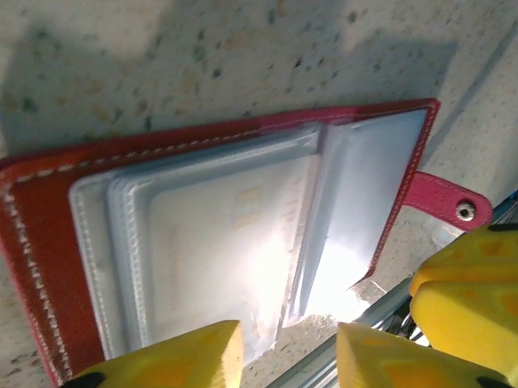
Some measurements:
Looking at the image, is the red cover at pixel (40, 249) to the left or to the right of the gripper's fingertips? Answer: left
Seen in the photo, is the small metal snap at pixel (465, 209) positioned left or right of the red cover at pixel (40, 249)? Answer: right
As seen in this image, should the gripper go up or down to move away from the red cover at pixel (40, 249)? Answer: down
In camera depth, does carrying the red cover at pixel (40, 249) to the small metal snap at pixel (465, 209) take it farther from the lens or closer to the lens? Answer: farther
